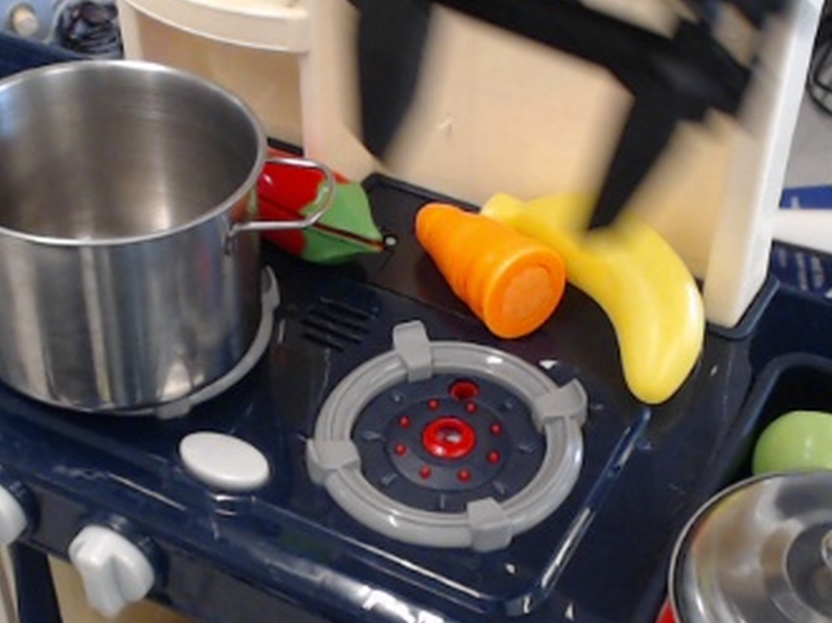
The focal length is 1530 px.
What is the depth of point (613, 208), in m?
0.350
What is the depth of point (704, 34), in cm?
32.3
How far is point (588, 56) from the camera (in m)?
0.335
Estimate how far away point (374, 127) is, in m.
0.357
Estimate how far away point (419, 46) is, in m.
0.356
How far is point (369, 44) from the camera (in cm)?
34.0
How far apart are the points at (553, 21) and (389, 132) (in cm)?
5.0
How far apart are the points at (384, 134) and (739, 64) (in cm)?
8.3
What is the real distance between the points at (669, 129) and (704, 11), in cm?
2.6
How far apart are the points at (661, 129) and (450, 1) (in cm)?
5.5
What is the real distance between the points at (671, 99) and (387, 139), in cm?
7.1
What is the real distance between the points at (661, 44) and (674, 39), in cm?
0.4
